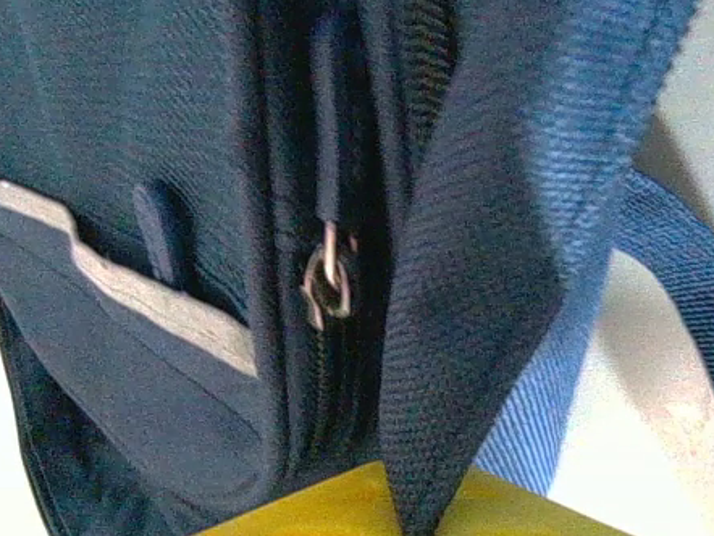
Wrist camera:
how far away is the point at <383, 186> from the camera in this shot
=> 4 inches
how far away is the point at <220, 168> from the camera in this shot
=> 5 inches
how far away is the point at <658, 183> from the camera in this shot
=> 4 inches
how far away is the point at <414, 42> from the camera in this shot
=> 4 inches
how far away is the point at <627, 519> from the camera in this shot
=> 6 inches
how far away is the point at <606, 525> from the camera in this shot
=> 3 inches
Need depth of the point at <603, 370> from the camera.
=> 6 inches
